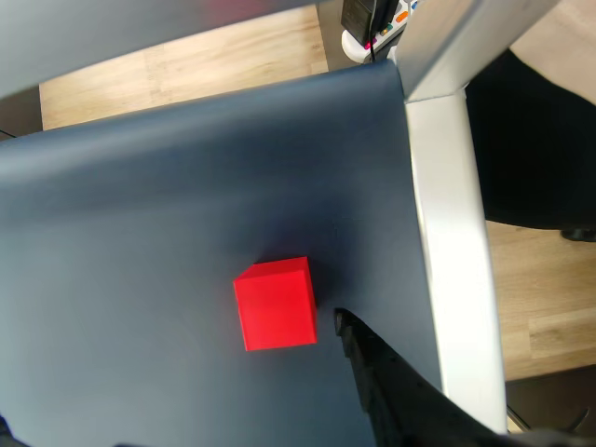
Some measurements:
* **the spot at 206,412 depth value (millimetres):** 142
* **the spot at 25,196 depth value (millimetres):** 136
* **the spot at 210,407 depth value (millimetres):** 142
